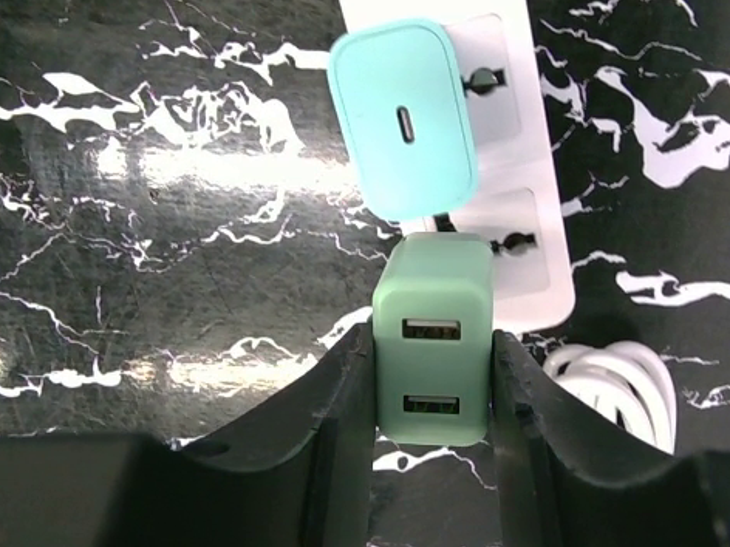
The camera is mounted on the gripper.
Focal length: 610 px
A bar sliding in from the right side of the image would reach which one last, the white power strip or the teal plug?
the teal plug
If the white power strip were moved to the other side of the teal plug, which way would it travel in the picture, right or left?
left
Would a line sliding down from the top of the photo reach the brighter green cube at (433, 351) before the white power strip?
no
